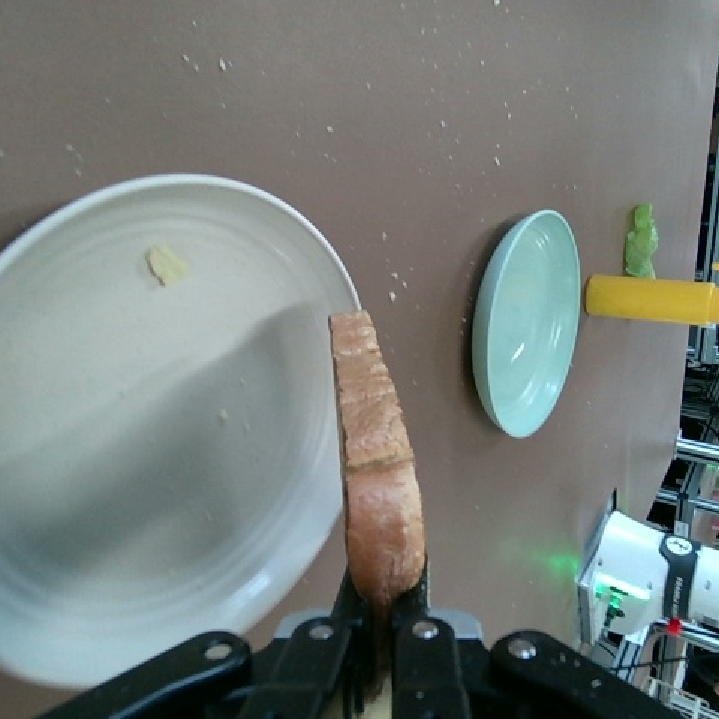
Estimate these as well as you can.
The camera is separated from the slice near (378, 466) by 0.14 metres.
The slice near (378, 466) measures 0.02 metres across.
